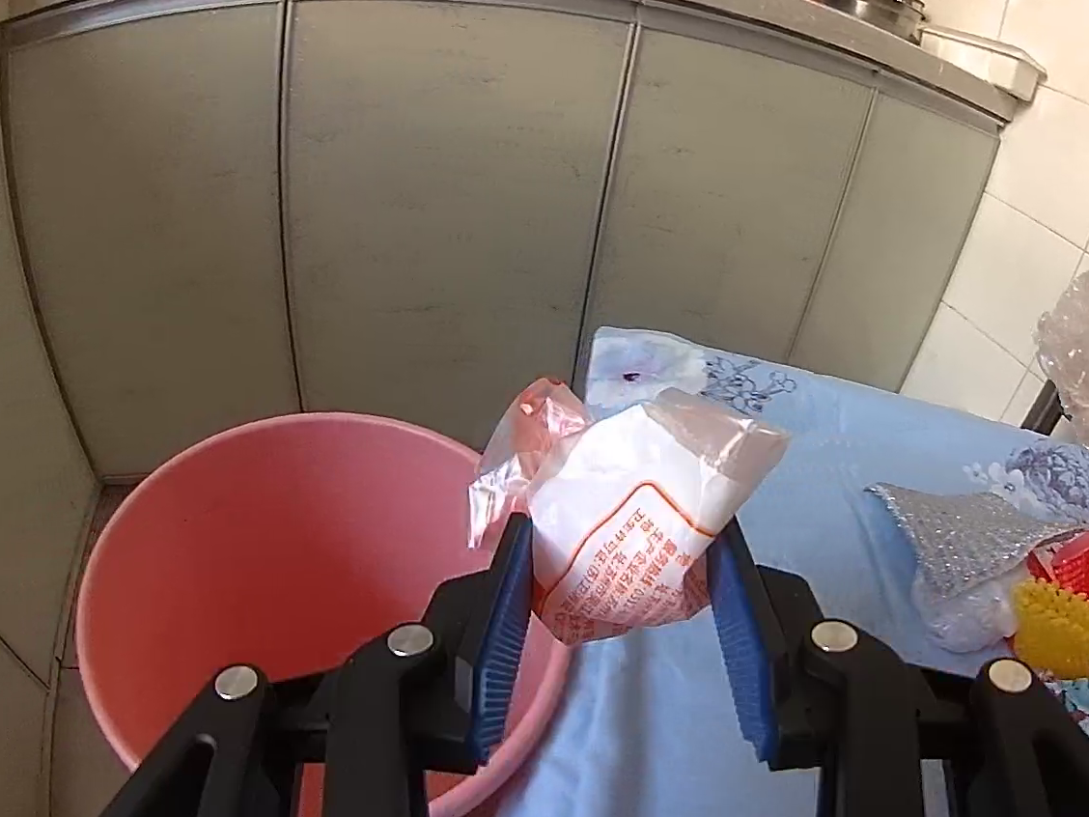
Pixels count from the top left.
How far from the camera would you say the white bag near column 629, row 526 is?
Roughly 104 mm.
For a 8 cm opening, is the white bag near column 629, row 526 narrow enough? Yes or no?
yes
